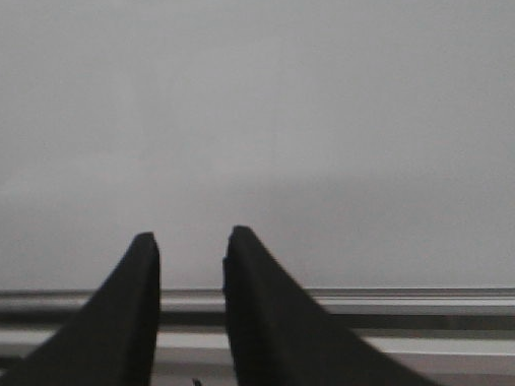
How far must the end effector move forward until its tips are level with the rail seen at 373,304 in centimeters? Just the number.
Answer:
16.2
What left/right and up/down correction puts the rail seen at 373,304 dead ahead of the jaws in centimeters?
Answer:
right by 11.7; down by 14.6
